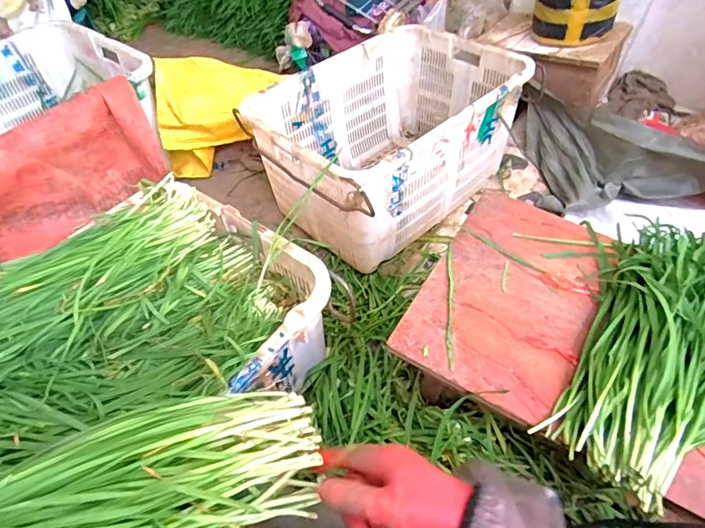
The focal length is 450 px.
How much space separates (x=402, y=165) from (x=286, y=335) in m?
0.494

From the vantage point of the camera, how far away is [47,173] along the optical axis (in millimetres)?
1062

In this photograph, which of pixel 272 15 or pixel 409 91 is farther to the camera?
pixel 272 15

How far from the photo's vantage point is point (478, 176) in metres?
1.336

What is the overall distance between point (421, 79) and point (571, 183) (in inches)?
23.83

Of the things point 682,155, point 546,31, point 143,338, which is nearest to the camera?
point 143,338

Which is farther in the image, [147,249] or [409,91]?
[409,91]

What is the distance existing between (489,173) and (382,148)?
421 millimetres

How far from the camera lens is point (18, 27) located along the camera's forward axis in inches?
54.27

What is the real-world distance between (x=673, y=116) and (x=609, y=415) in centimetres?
163.5

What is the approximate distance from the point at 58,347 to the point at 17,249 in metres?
0.631

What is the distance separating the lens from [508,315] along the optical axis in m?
0.667

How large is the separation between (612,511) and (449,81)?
1.259 metres

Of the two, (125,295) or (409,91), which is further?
(409,91)

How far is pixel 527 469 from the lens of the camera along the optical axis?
25.06 inches

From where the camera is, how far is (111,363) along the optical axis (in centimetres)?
65.3

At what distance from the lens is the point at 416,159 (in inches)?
40.15

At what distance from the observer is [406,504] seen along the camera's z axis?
1.132ft

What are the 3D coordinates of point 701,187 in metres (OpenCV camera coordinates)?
(1.002, -0.221, 1.298)

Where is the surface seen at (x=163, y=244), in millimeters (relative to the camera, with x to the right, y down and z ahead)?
(-325, -34, 777)

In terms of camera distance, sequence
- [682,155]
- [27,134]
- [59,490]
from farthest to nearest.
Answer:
[682,155]
[27,134]
[59,490]

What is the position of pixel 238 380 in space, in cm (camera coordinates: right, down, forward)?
(-15.3, 15.6, 60.5)

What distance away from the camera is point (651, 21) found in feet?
5.518
